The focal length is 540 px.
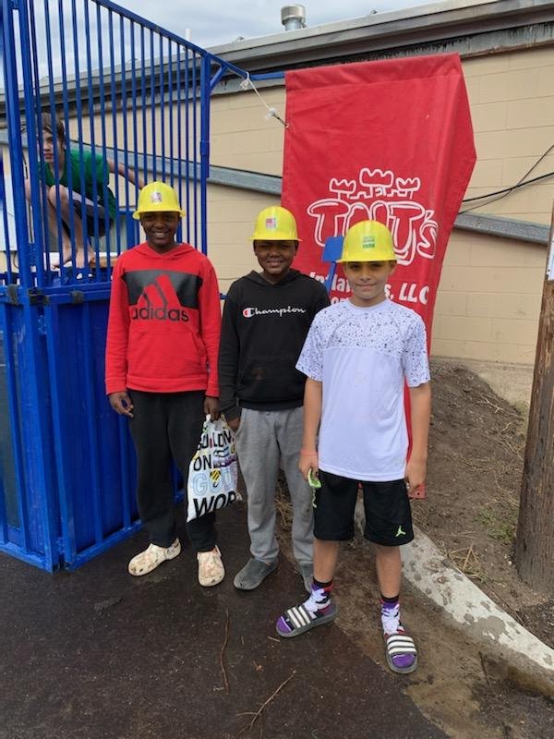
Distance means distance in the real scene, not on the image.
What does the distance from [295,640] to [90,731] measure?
925 millimetres

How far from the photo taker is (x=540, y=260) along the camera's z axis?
16.0ft

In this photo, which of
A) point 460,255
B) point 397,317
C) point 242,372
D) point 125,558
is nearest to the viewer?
point 397,317

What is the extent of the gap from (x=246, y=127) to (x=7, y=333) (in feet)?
13.4

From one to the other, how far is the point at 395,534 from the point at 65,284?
2.04m

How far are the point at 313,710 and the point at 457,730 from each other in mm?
550

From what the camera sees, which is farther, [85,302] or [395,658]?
[85,302]

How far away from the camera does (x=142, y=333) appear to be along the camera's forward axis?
2.74 meters

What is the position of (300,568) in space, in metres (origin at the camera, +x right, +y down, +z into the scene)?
(0.13, 1.07, 2.90)

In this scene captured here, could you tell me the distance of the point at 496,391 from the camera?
517cm

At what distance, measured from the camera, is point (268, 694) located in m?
2.20

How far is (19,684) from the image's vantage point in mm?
2236

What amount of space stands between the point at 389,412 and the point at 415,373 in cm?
19

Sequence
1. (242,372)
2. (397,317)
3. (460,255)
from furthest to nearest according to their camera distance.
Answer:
(460,255) > (242,372) > (397,317)

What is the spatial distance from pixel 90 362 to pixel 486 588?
7.97 ft

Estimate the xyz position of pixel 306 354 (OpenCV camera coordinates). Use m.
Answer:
(0.13, -0.07, 2.42)

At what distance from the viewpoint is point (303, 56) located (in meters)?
5.45

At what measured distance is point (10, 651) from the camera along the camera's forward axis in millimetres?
2416

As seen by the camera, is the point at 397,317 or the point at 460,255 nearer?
the point at 397,317

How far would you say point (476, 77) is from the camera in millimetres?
4805

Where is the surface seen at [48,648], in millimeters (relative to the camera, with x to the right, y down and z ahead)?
(-1037, 1263, 2441)

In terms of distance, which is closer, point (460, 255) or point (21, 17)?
point (21, 17)

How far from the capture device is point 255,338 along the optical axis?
8.48ft
